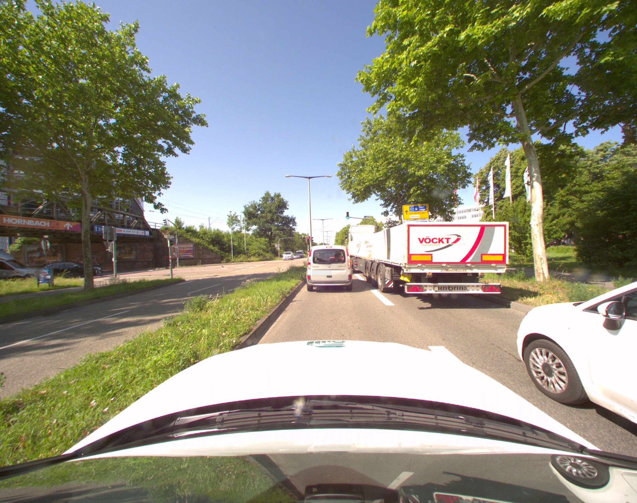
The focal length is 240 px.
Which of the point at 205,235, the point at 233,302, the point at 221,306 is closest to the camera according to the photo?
the point at 221,306

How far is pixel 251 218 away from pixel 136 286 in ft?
222

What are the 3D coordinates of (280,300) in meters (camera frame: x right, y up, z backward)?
(-1.19, -1.40, -6.75)

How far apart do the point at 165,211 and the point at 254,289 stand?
11.9 metres

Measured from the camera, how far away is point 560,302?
243cm

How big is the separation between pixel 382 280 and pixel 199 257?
1710 inches

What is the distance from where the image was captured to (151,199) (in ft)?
49.0

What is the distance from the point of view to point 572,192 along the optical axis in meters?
20.8

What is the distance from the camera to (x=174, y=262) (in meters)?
41.9

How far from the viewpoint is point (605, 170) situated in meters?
19.2

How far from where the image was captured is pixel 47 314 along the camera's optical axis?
776 centimetres

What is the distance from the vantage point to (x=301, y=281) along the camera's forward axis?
11142 millimetres

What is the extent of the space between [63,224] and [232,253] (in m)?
24.2

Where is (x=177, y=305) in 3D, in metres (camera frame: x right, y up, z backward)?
(-4.76, -1.79, -7.79)

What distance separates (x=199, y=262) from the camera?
1734 inches

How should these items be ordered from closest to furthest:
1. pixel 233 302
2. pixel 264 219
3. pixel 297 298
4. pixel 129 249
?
pixel 233 302, pixel 297 298, pixel 129 249, pixel 264 219

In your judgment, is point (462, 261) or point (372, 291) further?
point (372, 291)

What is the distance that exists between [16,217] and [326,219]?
51.1 metres

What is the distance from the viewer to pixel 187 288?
12464 mm

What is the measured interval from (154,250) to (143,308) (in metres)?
40.2

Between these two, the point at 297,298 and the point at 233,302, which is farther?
the point at 297,298

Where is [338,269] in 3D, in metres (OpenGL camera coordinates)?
(0.58, -0.71, -8.92)
